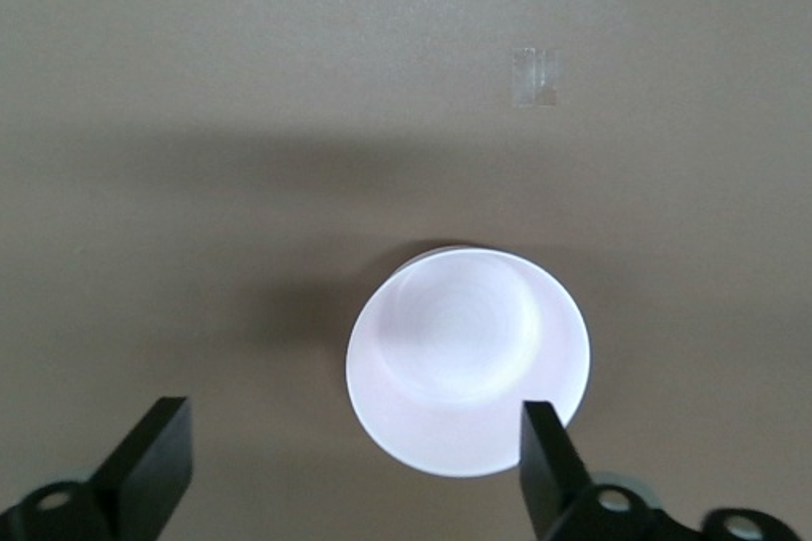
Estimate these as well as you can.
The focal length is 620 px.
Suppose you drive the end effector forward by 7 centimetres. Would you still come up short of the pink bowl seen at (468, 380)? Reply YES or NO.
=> YES
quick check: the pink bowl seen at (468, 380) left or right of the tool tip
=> right
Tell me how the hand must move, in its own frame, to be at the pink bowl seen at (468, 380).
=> right 5.1 centimetres, down 6.4 centimetres, forward 17.7 centimetres
